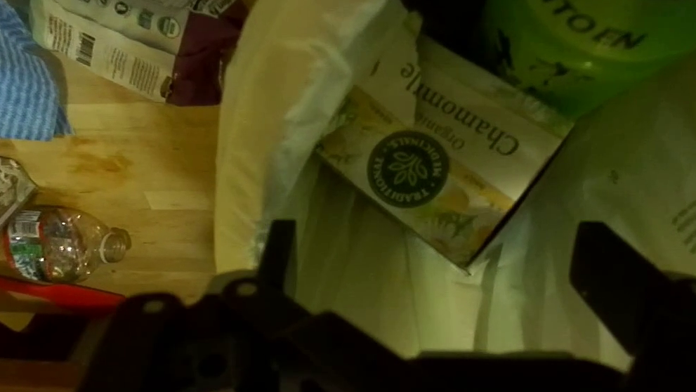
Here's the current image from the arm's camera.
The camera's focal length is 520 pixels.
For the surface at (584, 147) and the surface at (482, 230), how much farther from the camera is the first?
5.0 cm
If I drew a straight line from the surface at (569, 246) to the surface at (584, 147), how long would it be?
4.7 cm
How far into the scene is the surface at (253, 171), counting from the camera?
14.1 cm
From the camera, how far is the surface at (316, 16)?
10.5 cm
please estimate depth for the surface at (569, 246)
24.4 cm
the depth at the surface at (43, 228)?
45.3 cm
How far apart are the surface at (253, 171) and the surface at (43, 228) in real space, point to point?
39.8 cm
